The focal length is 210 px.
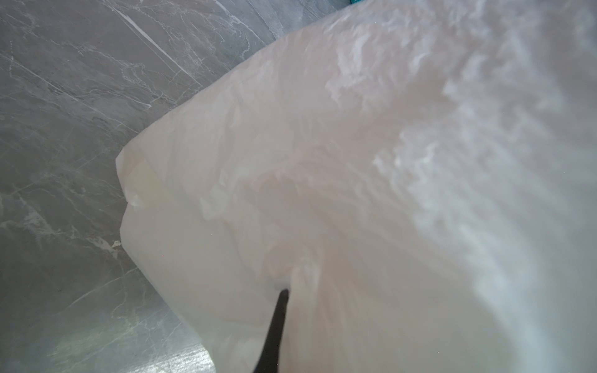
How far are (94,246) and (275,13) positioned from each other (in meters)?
0.421

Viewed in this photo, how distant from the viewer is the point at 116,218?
0.721ft

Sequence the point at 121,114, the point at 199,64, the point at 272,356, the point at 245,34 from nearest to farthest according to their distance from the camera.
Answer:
1. the point at 272,356
2. the point at 121,114
3. the point at 199,64
4. the point at 245,34

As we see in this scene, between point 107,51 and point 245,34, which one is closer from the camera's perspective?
point 107,51

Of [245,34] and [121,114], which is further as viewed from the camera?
[245,34]

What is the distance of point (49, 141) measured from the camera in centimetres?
21.3

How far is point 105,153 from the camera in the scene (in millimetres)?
229

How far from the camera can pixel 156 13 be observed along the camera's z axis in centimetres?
29.0

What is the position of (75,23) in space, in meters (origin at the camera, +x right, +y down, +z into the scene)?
(-0.258, -0.177, 0.248)

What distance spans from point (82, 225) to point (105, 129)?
10.0 centimetres

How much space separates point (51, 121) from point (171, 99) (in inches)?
4.58

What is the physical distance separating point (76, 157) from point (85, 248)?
3.53 inches

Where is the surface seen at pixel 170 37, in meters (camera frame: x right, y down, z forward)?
(-0.169, -0.189, 0.290)

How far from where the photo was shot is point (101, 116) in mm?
236

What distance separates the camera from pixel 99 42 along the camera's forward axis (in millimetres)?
254

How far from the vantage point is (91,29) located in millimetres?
253

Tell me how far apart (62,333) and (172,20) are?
36.1 centimetres

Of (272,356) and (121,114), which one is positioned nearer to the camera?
(272,356)

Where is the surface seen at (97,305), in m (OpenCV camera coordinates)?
(-0.186, 0.109, 0.199)

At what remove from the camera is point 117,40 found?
0.262 meters

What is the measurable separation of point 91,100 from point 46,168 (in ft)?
0.265

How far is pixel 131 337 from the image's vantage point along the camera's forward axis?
0.203 meters

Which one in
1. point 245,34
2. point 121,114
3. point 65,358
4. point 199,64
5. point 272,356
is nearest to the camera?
point 272,356
